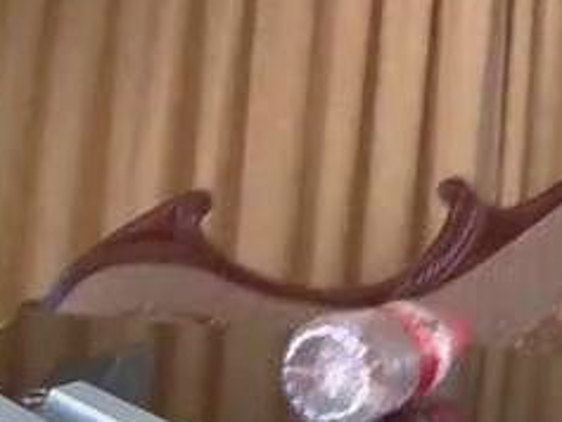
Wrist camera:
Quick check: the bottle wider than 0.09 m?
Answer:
No
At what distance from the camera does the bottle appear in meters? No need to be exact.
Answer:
0.50
